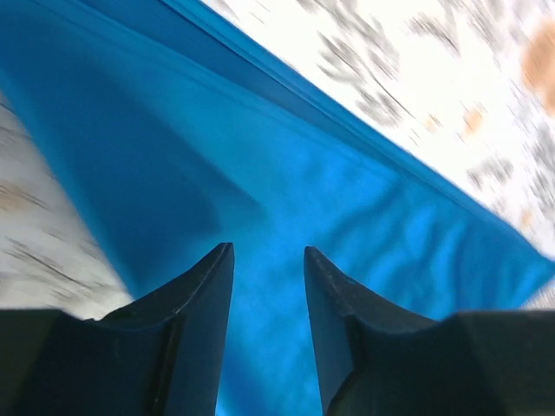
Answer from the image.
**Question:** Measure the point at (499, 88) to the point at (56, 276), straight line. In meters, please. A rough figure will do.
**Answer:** 0.26

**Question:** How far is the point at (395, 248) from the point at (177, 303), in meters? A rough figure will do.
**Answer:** 0.18

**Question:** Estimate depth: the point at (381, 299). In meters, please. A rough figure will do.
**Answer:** 0.09

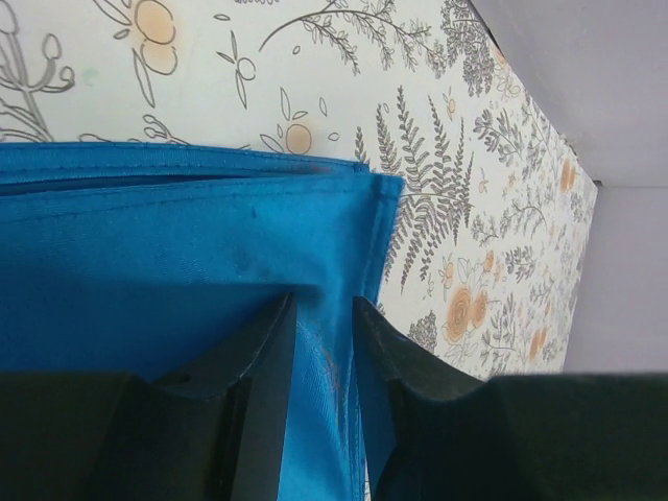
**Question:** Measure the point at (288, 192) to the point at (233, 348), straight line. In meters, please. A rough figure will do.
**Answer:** 0.06

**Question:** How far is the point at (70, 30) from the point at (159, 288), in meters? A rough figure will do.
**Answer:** 0.06

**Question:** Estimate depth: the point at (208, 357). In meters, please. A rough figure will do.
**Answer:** 0.09

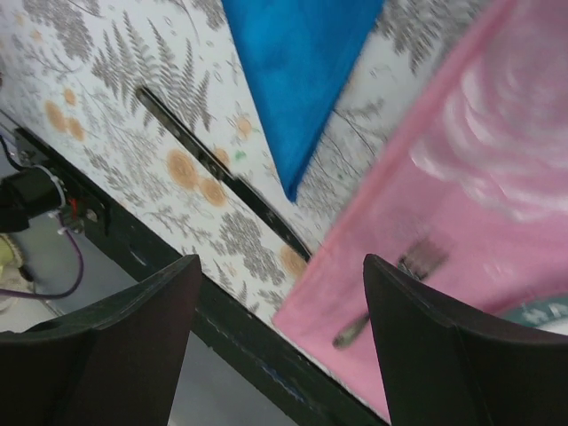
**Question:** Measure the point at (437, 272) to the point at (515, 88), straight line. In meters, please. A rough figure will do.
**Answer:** 0.12

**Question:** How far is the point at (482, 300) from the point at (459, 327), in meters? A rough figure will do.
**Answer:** 0.18

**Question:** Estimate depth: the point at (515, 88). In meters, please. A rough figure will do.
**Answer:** 0.16

